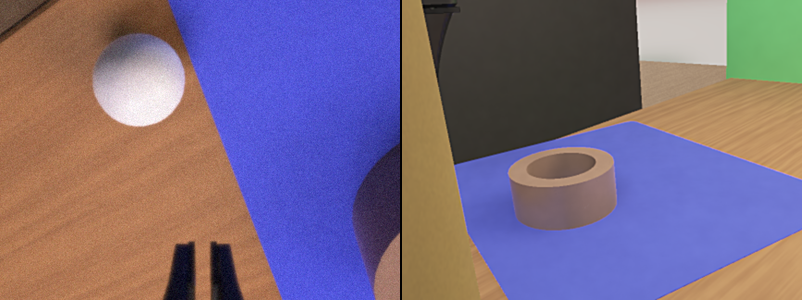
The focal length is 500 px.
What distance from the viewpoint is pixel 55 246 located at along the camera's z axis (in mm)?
301

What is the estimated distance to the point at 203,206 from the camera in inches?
10.95

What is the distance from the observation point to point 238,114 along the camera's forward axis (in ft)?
0.800

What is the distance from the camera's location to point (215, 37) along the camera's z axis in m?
0.223

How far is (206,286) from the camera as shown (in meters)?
0.314

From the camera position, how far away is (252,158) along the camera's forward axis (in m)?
0.258

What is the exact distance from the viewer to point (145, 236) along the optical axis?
0.961 ft

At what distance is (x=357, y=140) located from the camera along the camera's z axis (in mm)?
249

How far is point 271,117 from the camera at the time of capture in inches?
9.61
